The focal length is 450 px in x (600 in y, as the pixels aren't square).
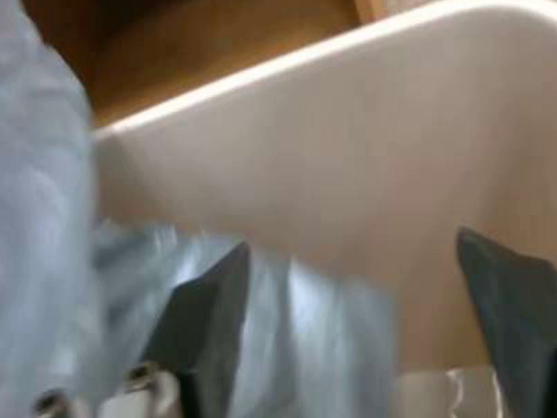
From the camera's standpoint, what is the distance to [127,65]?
1.992ft

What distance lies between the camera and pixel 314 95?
0.730 ft

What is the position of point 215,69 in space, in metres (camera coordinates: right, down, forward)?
(-0.073, -0.122, 0.536)

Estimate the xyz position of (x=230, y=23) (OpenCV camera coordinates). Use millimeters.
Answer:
(-58, -169, 558)

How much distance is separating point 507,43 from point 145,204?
20.8cm

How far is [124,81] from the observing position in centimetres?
59.9

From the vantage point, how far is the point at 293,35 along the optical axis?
19.83 inches

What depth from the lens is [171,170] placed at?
26.4 cm

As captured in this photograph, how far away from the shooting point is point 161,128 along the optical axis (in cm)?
24.6

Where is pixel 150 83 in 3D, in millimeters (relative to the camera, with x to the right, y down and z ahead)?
(-157, -116, 575)

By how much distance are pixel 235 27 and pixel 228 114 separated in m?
0.340

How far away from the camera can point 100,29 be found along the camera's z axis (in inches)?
26.15

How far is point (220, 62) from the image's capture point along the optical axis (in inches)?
21.19

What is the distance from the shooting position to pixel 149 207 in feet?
0.916
